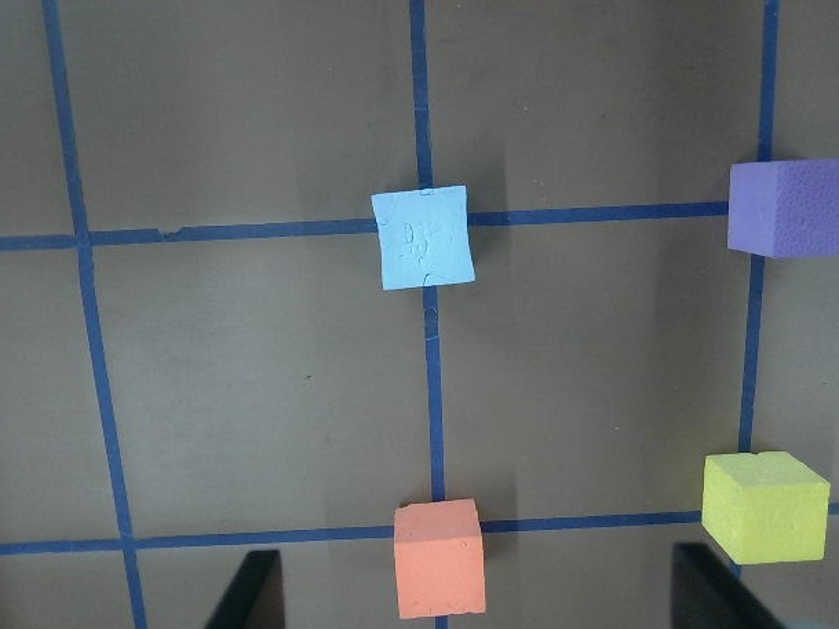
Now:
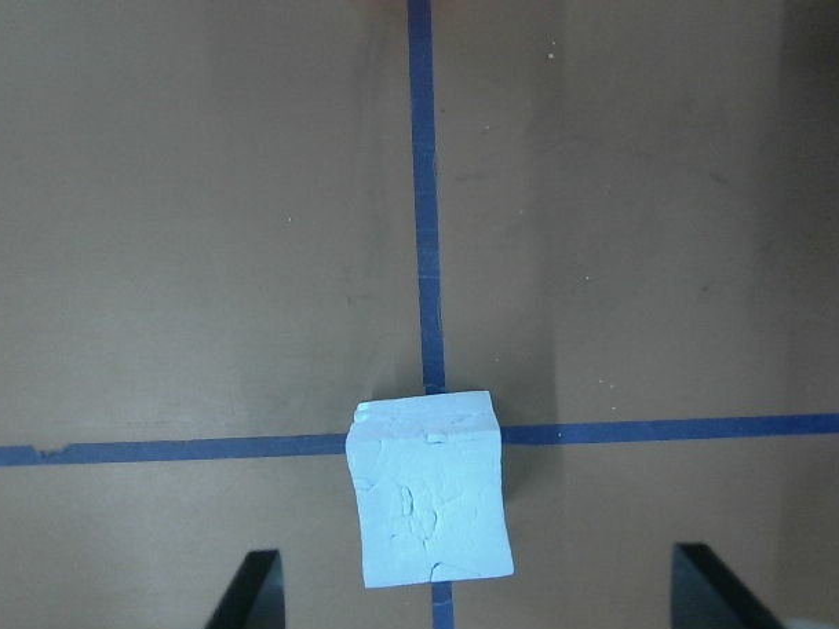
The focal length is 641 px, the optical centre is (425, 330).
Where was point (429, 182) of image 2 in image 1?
[421, 44]
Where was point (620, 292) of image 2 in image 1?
[547, 119]
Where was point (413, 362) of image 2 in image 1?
[411, 168]
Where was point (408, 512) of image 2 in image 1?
[410, 240]
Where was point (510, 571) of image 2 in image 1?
[472, 278]
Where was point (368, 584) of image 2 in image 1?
[386, 287]
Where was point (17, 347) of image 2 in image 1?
[148, 158]
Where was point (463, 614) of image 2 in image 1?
[445, 345]
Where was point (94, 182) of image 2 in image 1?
[201, 44]
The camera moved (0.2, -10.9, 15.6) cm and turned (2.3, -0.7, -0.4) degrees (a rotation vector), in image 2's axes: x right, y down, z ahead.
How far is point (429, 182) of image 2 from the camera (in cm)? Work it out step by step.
Same point in image 1: (421, 44)
Lens distortion: small
With the camera's turn undone = (421, 44) rotated by (-2.3, 0.7, 0.4) degrees = (431, 74)
Shift in y = 74 - 182 = -108 px
Pixels from centre = 74 - 330 = -256 px
Depth = (focal length × move down - pixels from centre × move ahead) / shift = (641 × (-10.9) - (-256) × 15.6) / (-108) = (-6986.9 - (-3993.6)) / (-108) = -2993.3 / (-108) = 27.7 cm
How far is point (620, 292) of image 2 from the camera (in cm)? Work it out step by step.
Same point in image 1: (547, 119)
Lens distortion: small
With the camera's turn undone = (547, 119) rotated by (-2.3, 0.7, 0.4) degrees = (555, 148)
Shift in y = 148 - 292 = -144 px
Pixels from centre = 148 - 330 = -182 px
Depth = (focal length × move down - pixels from centre × move ahead) / shift = (641 × (-10.9) - (-182) × 15.6) / (-144) = (-6986.9 - (-2839.2)) / (-144) = -4147.7 / (-144) = 28.8 cm
